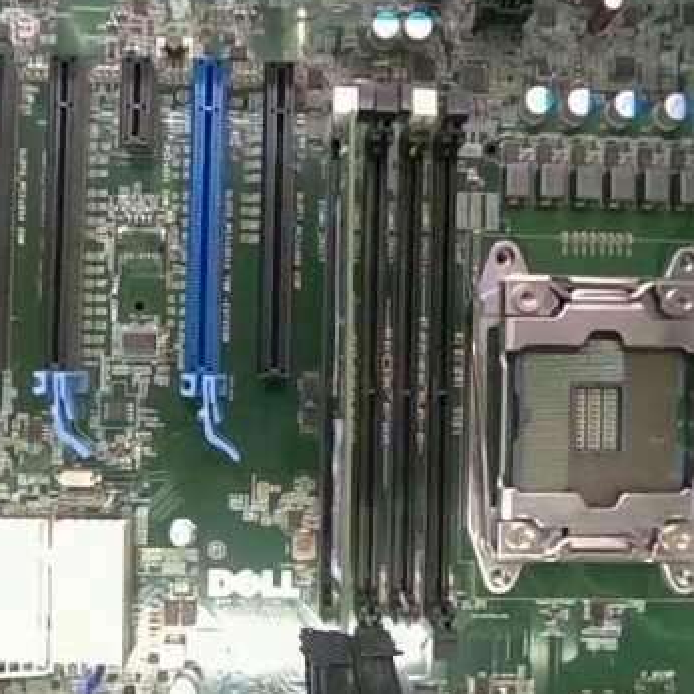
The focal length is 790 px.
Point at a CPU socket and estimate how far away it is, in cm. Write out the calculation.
Position in the image: (603, 463)
Endpoints: (602, 560), (605, 277)
Span in pixels = √((605 − 602)² + (560 − 277)²) = 283 px
Real span ≈ 8.3 cm
Depth = focal length × real span ÷ span in pixels = 790 × 8.3 ÷ 283 = 23.2 cm
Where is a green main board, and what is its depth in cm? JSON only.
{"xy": [657, 669], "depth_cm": 23.3}
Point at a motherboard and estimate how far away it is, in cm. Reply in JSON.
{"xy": [399, 270], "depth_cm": 23.0}
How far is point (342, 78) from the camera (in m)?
0.233
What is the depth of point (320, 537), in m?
0.230
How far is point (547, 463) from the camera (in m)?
0.230
